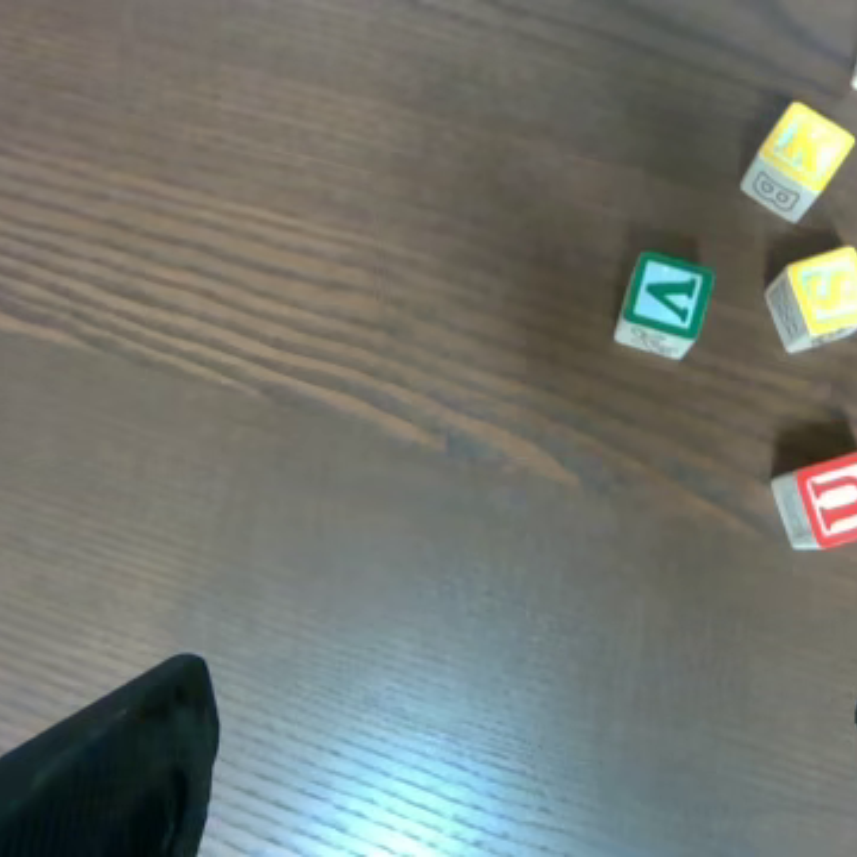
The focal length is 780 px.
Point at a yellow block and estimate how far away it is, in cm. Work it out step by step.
Pixel: (808, 144)
Opposite edges: (777, 127), (837, 166)
Apparent size = √((837 − 777)² + (166 − 127)²) = 72 px
True size ≈ 2.9 cm
Distance = focal length × true size ÷ apparent size = 780 × 2.9 ÷ 72 = 31.4 cm
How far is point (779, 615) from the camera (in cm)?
31.1
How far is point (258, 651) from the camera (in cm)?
30.9
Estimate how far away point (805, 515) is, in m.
0.29
